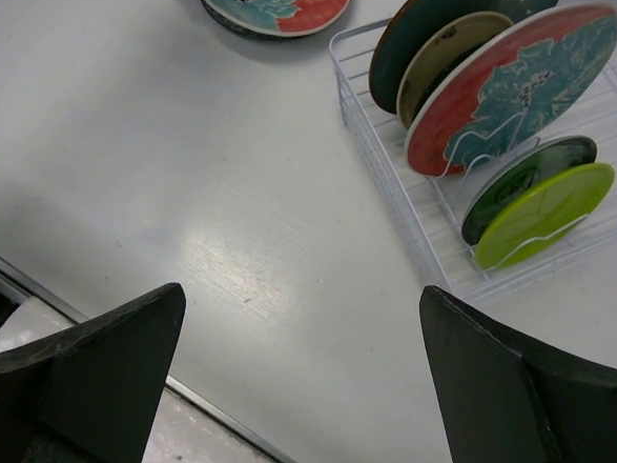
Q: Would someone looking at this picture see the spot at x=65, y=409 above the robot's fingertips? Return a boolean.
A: False.
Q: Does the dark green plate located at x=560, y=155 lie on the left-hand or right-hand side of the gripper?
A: Right.
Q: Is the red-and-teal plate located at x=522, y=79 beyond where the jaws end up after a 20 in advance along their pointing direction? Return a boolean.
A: False
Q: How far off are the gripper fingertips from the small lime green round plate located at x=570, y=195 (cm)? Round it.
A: 34 cm.
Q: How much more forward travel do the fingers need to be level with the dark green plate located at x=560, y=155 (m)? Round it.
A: 0.22 m.
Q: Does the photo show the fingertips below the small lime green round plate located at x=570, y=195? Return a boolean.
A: True.
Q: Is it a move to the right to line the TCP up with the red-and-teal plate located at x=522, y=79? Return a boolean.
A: True
